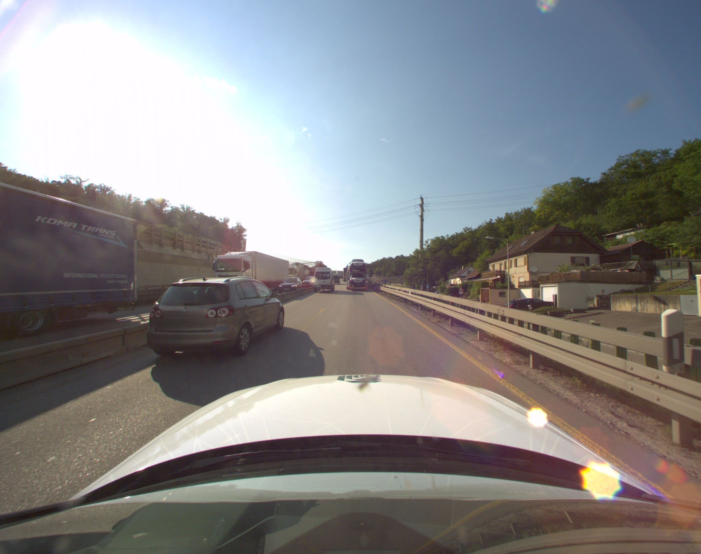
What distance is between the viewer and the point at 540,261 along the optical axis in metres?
34.8

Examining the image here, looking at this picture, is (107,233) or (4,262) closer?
(4,262)

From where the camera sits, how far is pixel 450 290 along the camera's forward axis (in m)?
50.9

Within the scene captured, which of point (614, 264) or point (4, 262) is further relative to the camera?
point (614, 264)

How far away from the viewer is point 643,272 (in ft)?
80.0

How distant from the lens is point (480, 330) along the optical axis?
6476 mm

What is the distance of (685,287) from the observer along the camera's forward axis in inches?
794

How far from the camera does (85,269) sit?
28.3ft

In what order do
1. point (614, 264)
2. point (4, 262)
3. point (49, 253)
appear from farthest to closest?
point (614, 264) > point (49, 253) > point (4, 262)

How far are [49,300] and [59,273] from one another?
81 centimetres

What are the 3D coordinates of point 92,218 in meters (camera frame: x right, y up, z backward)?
(-8.91, 1.89, -8.90)

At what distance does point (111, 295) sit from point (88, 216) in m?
2.79

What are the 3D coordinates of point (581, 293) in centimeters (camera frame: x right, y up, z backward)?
(2163, -167, -2513)

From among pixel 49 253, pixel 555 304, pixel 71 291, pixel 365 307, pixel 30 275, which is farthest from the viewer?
pixel 555 304

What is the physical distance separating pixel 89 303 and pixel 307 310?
7.67m

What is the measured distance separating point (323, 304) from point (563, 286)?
26.7 meters

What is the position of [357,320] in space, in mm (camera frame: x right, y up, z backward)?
(90, -1590, -9437)

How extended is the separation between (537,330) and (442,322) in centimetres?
446

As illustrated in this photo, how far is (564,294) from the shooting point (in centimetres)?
2738

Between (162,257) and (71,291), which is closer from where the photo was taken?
(71,291)

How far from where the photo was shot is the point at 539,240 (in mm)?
34979

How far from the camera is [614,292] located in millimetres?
24485

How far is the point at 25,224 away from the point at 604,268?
42.3 metres
